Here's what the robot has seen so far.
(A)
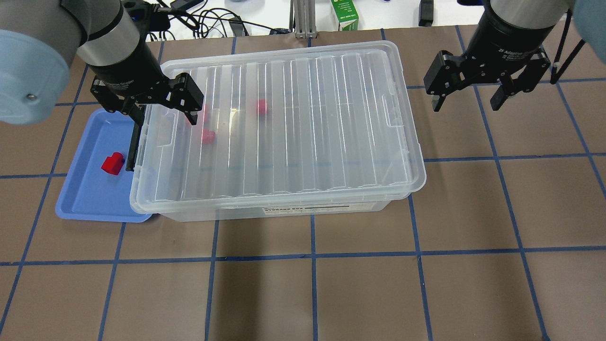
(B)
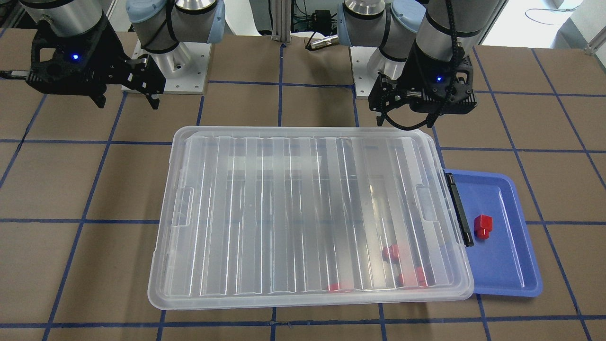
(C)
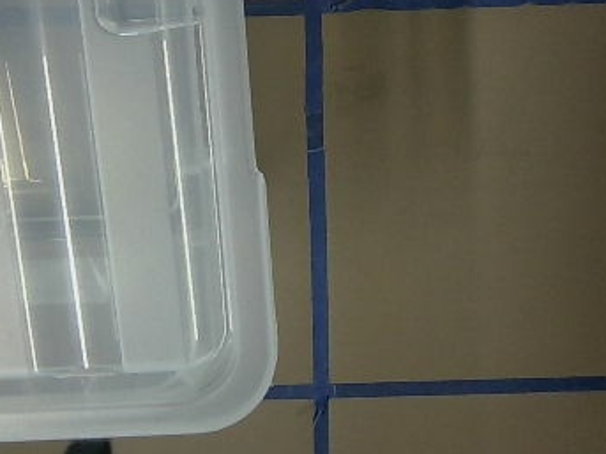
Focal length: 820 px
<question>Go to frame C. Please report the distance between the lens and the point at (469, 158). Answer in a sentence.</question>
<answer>The depth is 48.1 centimetres.</answer>
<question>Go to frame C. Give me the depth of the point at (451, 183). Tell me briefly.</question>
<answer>Looks like 48.5 centimetres.</answer>
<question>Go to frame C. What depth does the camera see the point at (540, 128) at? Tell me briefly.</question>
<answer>Looks like 47.6 centimetres.</answer>
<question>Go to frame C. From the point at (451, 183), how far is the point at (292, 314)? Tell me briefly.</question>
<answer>Around 12.5 centimetres.</answer>
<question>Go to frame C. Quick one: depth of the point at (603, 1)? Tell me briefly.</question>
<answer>Roughly 45.6 centimetres.</answer>
